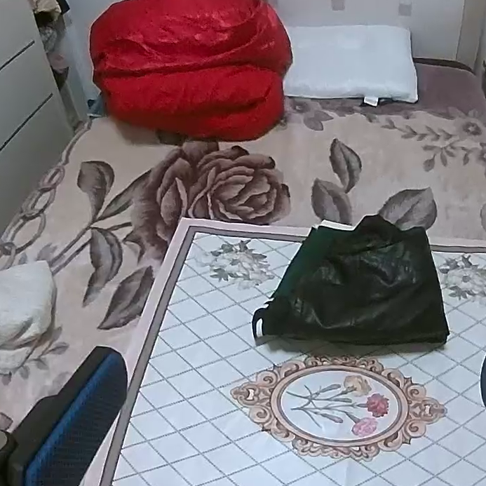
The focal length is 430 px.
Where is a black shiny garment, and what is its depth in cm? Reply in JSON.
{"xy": [362, 291], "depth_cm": 74.9}
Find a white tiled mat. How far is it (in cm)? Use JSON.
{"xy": [312, 456], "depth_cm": 63.8}
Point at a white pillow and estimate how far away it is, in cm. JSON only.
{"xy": [348, 71], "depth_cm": 139.4}
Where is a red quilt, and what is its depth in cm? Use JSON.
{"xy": [191, 54], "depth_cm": 110.7}
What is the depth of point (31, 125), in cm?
165.0
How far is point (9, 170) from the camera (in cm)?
154.8
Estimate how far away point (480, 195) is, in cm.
105.5
